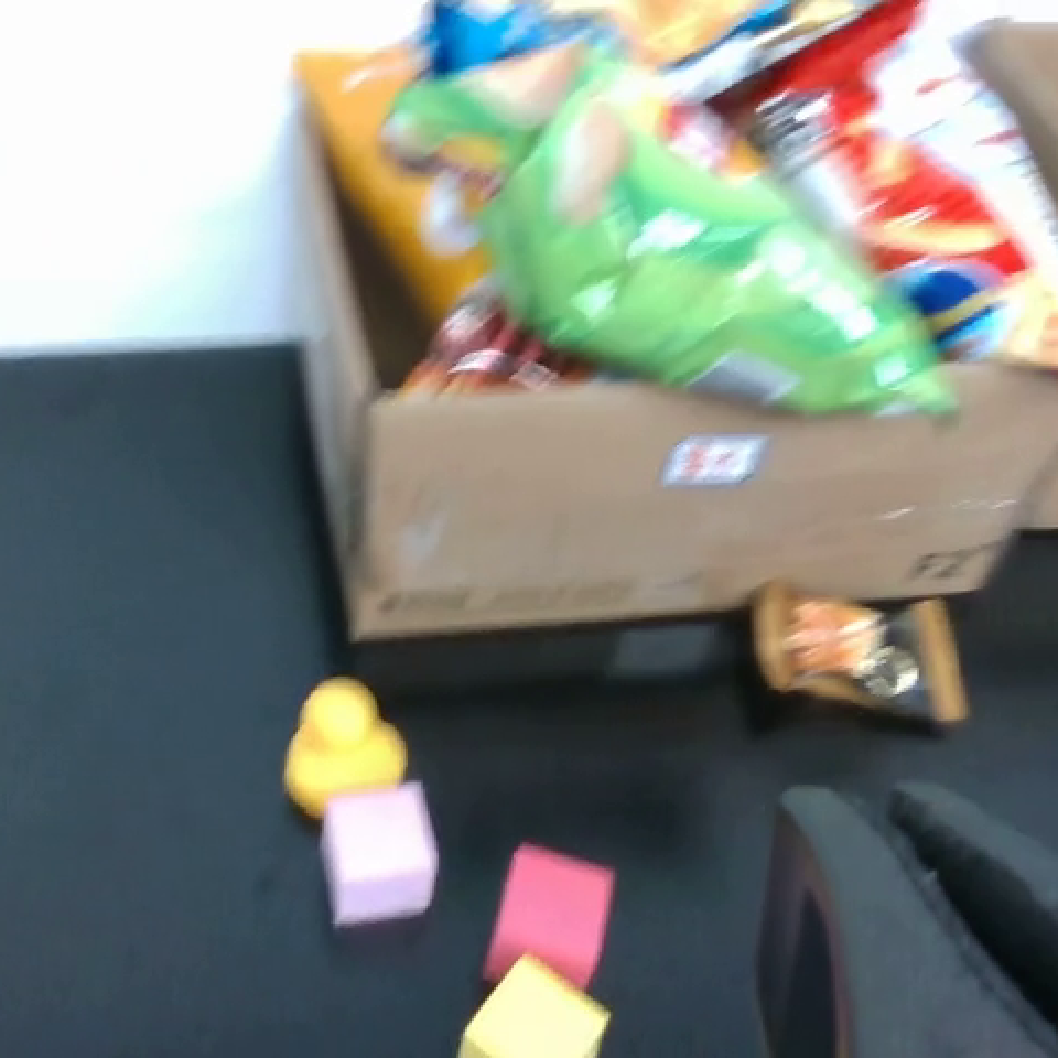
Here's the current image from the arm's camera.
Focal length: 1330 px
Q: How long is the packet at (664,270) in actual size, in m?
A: approximately 0.19 m
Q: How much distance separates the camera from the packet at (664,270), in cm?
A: approximately 45 cm
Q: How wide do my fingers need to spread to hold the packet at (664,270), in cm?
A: approximately 8 cm
